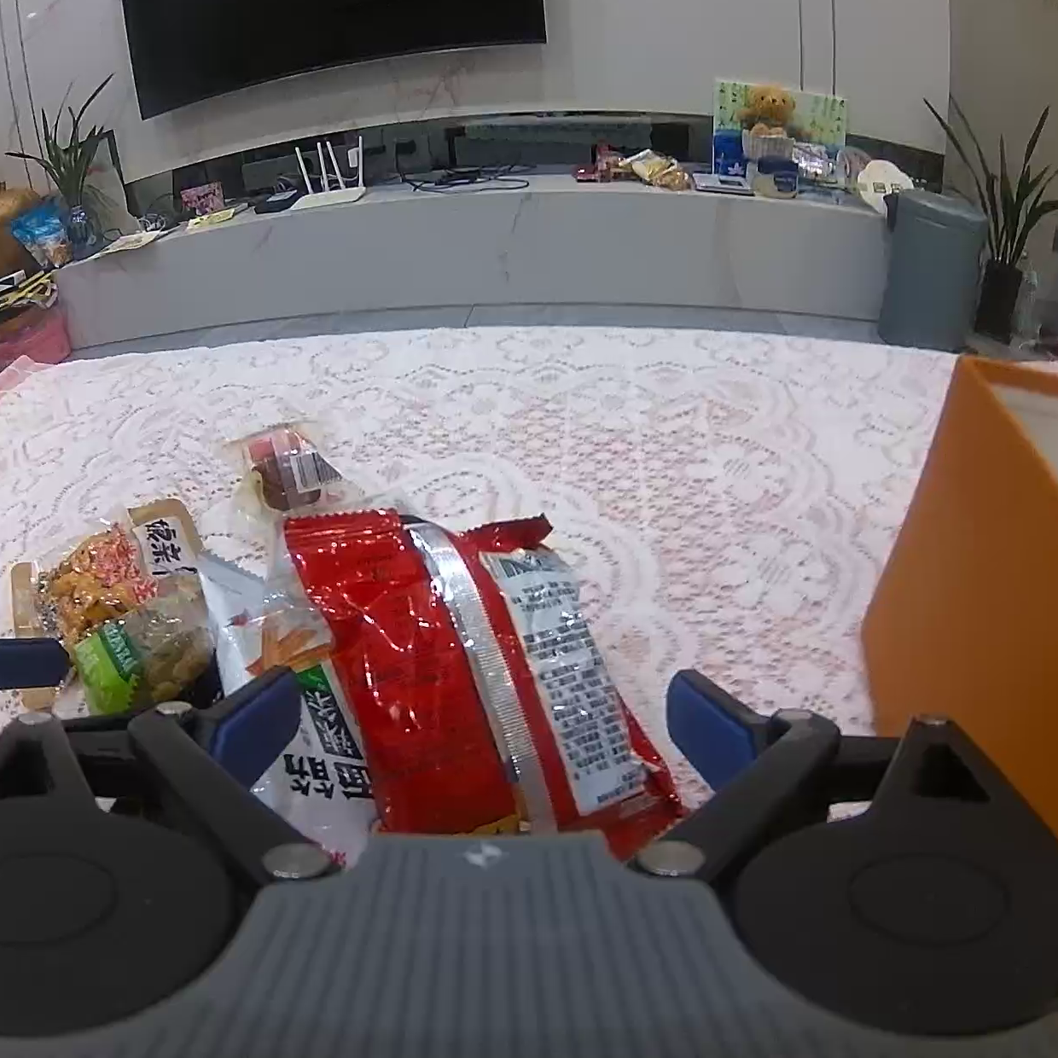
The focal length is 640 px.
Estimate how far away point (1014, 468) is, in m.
0.109
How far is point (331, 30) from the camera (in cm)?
124.8
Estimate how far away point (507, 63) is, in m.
1.351
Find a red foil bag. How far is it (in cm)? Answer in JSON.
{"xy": [488, 709], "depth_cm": 15.0}
